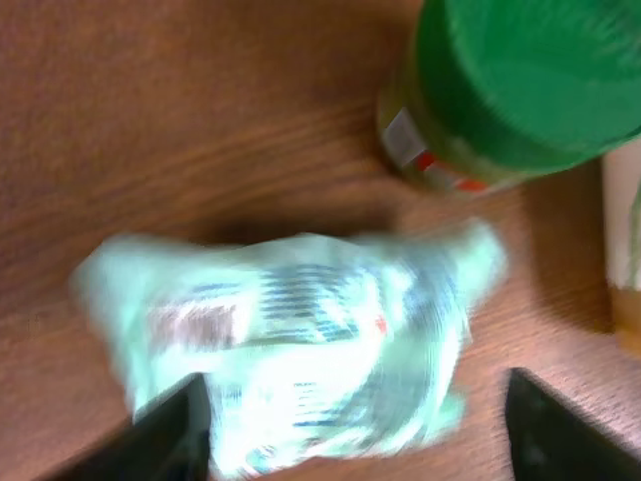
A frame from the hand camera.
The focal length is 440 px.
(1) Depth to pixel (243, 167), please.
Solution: The distance from the camera to pixel (243, 167) comes out to 7.0 in.
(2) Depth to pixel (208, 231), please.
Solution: The distance from the camera to pixel (208, 231) comes out to 6.9 in.
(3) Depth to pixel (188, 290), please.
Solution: The distance from the camera to pixel (188, 290) comes out to 5.3 in.
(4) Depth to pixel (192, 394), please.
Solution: The distance from the camera to pixel (192, 394) comes out to 3.5 in.
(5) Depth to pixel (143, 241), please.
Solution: The distance from the camera to pixel (143, 241) comes out to 6.8 in.
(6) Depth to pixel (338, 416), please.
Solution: The distance from the camera to pixel (338, 416) comes out to 5.3 in.
